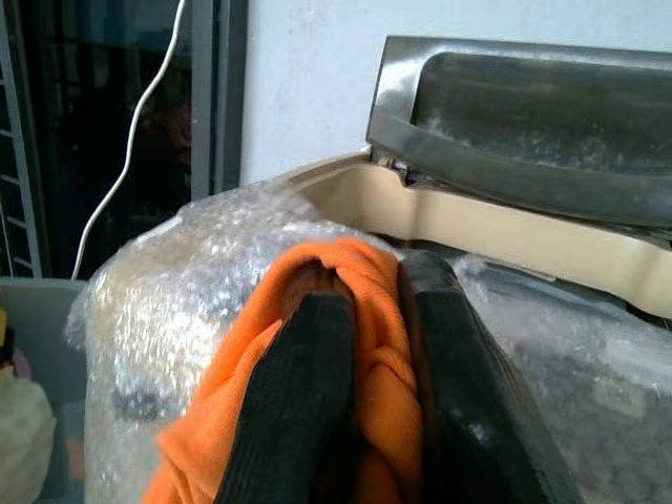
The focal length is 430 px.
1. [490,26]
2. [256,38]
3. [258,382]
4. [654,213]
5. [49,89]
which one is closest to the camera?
[258,382]

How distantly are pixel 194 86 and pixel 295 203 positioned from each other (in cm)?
55.8

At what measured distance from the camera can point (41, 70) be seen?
113.3 centimetres

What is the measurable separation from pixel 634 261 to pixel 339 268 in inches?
18.19

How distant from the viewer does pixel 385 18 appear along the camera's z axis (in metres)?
0.65

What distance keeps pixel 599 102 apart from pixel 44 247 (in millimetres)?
1351

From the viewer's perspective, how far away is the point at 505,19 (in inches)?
22.76

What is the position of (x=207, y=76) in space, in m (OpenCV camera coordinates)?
(-0.224, -0.293, 0.743)

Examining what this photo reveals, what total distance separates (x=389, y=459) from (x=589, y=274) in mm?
481

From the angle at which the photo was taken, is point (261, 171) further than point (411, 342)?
Yes

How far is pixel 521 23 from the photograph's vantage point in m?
0.57

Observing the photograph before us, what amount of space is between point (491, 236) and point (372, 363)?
46.7 centimetres

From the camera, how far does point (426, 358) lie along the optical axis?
61 millimetres

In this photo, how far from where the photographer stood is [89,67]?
1.19 metres

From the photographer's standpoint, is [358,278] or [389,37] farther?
[389,37]

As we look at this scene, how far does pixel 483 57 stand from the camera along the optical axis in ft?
1.55

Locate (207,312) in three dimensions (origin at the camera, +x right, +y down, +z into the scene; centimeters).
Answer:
(-6.7, 3.5, 22.3)

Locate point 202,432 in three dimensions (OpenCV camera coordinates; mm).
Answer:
(-24, 34, 77)

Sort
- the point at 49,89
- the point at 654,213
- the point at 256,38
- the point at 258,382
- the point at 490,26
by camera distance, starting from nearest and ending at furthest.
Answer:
1. the point at 258,382
2. the point at 654,213
3. the point at 490,26
4. the point at 256,38
5. the point at 49,89

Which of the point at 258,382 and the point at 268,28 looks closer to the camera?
the point at 258,382

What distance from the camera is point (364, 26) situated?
670 mm

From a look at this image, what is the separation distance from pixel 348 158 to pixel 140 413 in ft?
1.12

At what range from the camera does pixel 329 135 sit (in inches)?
29.06
